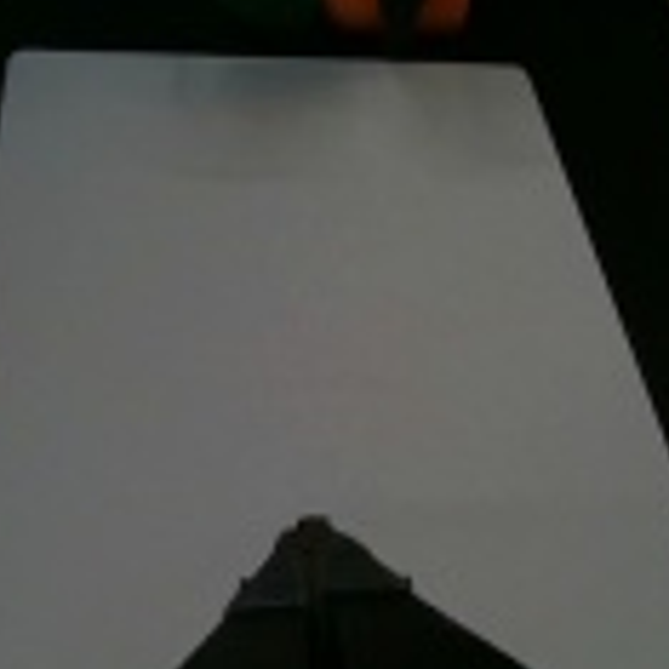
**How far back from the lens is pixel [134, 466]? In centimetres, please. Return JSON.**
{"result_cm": 30.9}

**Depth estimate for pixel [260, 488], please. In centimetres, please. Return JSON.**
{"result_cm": 31.1}

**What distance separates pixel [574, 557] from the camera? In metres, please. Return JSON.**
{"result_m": 0.311}

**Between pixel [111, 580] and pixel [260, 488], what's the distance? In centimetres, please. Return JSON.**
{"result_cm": 5.7}

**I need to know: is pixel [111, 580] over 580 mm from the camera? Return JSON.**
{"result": false}

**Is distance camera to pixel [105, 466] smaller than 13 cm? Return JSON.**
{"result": false}

